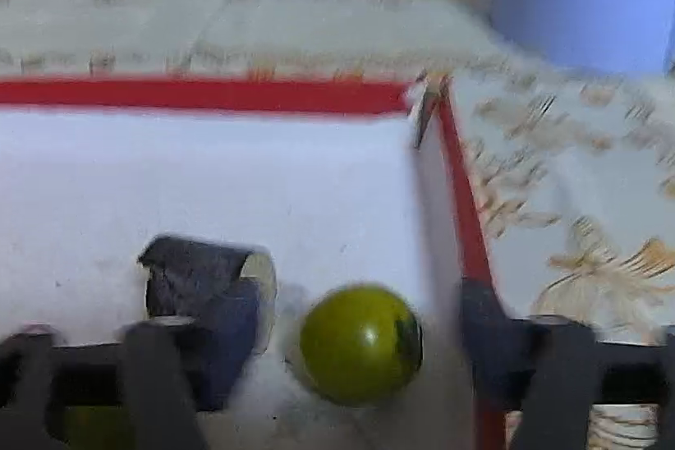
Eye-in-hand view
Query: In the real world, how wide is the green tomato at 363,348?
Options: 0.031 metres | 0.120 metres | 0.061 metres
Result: 0.031 metres
